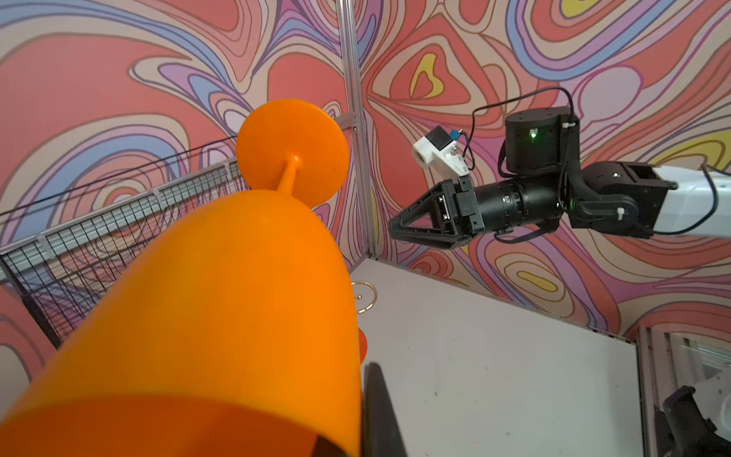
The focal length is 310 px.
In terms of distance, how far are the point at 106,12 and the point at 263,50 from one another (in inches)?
11.09

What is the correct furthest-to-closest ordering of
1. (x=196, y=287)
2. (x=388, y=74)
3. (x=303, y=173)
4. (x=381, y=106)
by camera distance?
(x=381, y=106) > (x=388, y=74) > (x=303, y=173) > (x=196, y=287)

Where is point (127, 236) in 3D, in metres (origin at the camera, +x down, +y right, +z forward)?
(0.012, -0.410, 0.503)

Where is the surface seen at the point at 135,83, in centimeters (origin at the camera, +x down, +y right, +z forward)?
(-22.5, -38.1, 47.3)

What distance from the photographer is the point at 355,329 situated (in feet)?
0.307

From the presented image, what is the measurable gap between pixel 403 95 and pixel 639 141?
49.8 centimetres

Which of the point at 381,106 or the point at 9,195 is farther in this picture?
the point at 381,106

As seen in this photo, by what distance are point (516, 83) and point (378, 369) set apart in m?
0.723

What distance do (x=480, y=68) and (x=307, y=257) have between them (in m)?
0.734

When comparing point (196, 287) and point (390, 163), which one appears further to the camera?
point (390, 163)

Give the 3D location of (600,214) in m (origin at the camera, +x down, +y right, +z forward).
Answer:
(-0.016, 0.256, 0.348)

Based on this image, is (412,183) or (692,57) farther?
(412,183)

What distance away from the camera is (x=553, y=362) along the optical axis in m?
0.691

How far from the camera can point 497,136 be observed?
0.723 m

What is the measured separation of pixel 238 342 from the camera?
0.061m

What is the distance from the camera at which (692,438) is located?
1.450ft

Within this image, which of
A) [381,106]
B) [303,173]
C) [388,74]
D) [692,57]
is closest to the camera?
[303,173]

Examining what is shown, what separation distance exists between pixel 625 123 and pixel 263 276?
751 millimetres

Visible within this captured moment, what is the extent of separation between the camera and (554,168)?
364mm

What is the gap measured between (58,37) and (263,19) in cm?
36.1

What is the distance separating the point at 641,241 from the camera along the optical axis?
662mm

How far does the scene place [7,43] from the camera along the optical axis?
1.155ft

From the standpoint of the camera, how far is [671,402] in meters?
0.483
